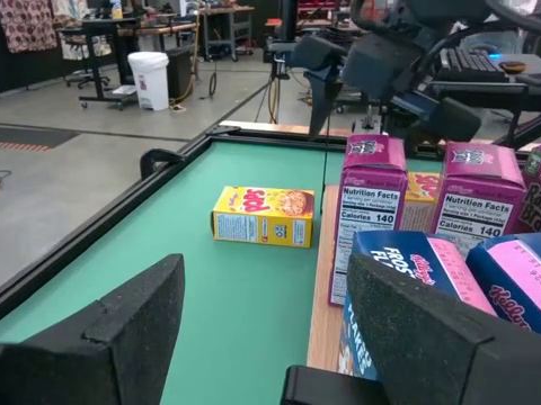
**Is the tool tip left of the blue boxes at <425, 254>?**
yep

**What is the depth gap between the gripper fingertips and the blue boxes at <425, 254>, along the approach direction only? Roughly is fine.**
4 centimeters

